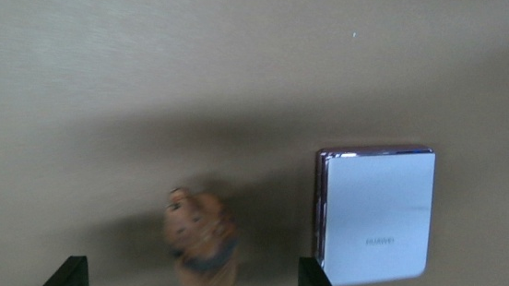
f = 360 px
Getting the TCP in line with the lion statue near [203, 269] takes 0.1in right and 0.4in down.
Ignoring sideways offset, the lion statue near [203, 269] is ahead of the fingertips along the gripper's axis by 0.7in.
